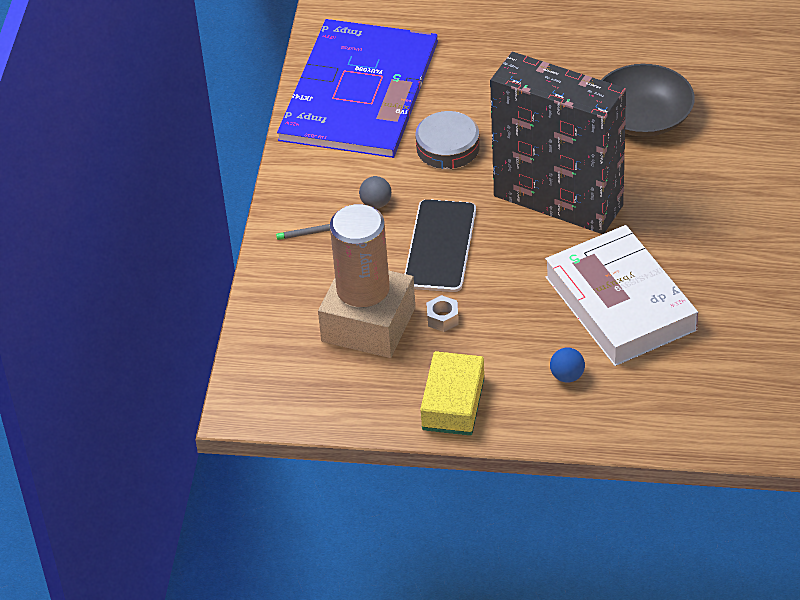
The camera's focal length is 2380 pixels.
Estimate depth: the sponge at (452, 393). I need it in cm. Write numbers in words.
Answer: two hundred eighty-six centimetres
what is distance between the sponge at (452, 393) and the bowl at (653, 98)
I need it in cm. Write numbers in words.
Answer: sixty-one centimetres
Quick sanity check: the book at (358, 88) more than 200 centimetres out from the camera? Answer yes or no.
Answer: yes
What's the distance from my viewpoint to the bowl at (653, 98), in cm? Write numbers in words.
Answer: three hundred twenty-five centimetres
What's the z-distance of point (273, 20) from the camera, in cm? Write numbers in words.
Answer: four hundred seventy-two centimetres
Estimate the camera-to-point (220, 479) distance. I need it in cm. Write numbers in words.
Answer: three hundred ninety-four centimetres
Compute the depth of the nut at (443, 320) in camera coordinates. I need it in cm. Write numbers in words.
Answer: two hundred ninety-seven centimetres
